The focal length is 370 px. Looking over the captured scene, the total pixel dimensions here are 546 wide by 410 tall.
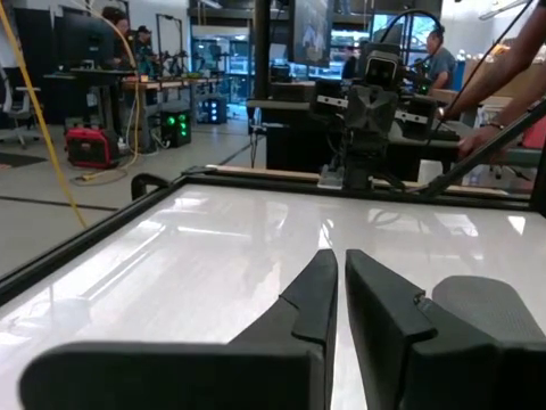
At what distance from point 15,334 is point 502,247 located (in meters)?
0.624

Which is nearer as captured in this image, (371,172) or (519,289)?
(519,289)

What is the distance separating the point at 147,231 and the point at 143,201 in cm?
11.0

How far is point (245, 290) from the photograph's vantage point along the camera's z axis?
440 mm

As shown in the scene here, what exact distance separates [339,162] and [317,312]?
72.6 cm

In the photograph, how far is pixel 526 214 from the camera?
67.9cm

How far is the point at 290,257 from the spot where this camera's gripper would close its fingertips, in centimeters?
41.5

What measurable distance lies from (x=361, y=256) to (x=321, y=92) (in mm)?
525

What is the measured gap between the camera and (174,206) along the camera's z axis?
2.325 feet

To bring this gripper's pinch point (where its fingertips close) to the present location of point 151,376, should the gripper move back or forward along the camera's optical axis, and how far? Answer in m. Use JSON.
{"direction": "back", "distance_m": 0.072}

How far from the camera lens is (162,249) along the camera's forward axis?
537mm

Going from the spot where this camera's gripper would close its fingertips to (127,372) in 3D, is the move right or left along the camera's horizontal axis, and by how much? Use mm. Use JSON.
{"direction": "left", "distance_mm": 35}

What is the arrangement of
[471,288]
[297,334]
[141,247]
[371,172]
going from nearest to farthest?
[297,334], [471,288], [141,247], [371,172]

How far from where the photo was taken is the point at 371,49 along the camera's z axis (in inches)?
22.86

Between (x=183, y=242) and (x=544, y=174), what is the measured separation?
2.303ft

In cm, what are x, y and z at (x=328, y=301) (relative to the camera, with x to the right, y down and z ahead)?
(1.1, 1.9, 7.2)

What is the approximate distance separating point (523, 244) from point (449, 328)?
622 millimetres

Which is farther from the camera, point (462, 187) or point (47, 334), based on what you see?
point (462, 187)

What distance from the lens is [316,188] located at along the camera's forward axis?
31.34 inches

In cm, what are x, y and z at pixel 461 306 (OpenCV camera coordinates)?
(16.7, 9.0, 31.0)

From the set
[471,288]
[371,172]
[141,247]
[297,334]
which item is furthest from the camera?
[371,172]

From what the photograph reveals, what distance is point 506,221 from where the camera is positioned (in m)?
0.646

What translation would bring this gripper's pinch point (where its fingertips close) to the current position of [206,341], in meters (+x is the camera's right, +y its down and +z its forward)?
(-0.083, 0.109, 0.246)

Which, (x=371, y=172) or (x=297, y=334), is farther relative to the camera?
(x=371, y=172)

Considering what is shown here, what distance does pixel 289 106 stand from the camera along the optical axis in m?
1.215

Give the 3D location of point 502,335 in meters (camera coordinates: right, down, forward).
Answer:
(0.183, 0.104, 0.275)

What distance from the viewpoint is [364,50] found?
23.06 inches
